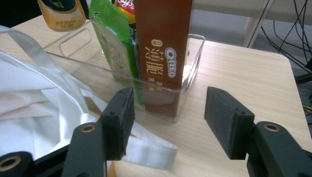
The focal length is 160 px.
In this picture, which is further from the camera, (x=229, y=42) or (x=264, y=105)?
(x=229, y=42)

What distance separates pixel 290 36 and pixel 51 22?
7.001 feet

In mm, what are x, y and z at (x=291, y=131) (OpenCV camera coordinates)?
(209, 66, 245)

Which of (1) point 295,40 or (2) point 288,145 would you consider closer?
(2) point 288,145

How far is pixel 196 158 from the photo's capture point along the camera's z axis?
219 mm

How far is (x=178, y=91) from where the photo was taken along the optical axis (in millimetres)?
202

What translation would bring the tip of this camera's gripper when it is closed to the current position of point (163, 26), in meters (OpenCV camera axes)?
(-0.001, -0.065, 0.040)

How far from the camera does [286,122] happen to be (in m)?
0.256

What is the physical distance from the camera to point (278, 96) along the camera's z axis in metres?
0.293

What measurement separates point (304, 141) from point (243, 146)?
0.242 metres

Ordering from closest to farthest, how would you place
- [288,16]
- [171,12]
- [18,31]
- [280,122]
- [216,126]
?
[216,126] < [171,12] < [18,31] < [280,122] < [288,16]

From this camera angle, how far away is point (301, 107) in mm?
275

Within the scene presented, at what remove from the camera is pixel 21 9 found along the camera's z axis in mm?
1093

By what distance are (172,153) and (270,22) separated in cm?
225.2

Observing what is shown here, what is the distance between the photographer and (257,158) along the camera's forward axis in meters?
0.066

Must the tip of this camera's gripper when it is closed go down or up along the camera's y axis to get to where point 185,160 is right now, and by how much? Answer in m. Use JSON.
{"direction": "down", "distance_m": 0.091}

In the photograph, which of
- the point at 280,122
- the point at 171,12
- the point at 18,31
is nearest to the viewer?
the point at 171,12

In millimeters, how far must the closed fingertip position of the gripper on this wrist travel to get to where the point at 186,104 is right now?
180

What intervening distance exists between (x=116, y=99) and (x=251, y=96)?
0.286 meters

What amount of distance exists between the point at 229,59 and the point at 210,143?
226 millimetres

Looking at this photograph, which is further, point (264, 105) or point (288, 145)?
point (264, 105)

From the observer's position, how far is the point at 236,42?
1.625 meters

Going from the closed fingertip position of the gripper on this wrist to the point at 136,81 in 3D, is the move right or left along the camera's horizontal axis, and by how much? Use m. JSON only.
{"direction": "left", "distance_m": 0.035}

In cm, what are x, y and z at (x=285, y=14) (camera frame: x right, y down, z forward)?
(95.2, -54.5, 116.5)

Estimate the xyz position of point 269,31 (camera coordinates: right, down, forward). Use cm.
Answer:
(121.4, -61.7, 170.5)

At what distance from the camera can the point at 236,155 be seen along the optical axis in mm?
76

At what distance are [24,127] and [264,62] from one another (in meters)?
0.484
